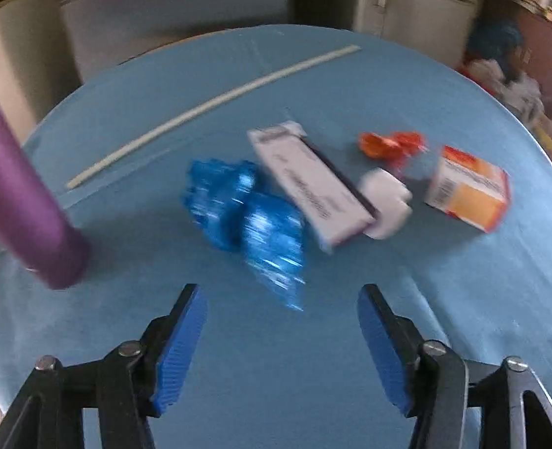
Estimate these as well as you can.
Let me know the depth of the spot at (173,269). 244 millimetres from the camera.
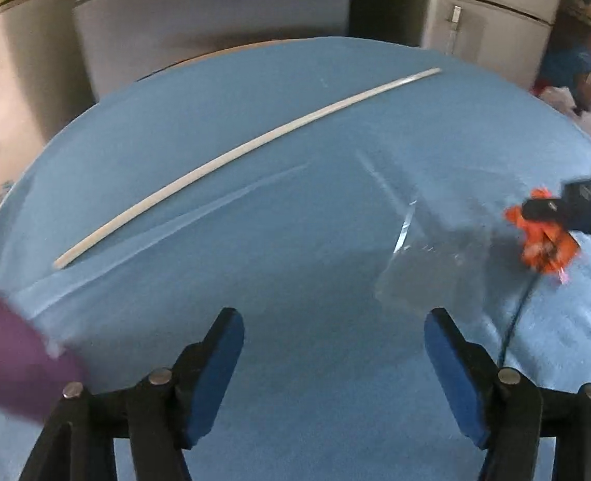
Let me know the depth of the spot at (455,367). 78 millimetres from the camera.
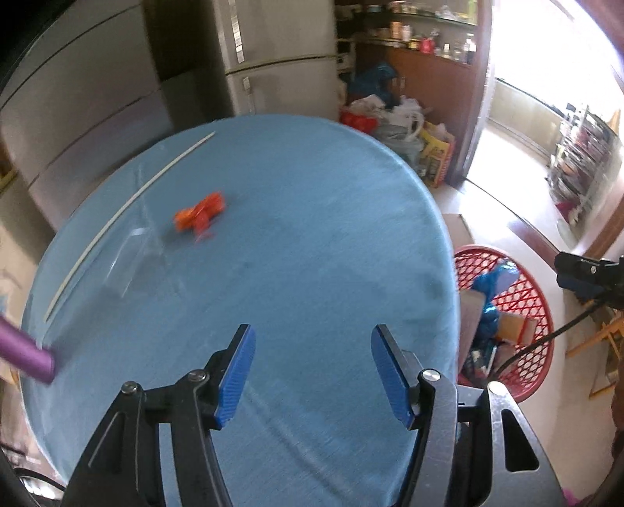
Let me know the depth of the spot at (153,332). 218 millimetres from the camera.
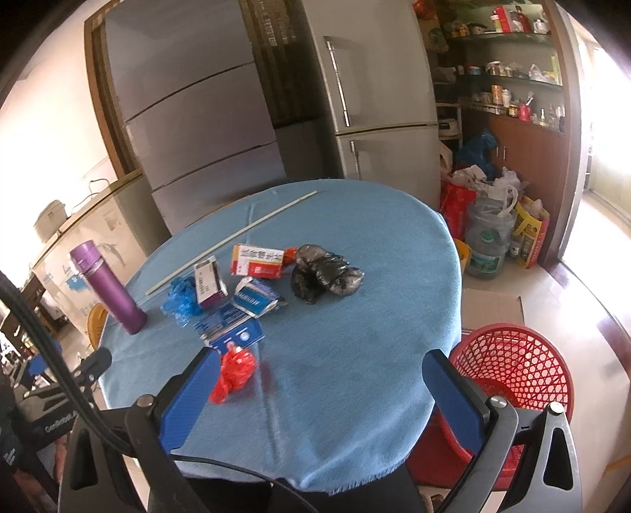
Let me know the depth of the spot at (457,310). 313 millimetres from the camera.
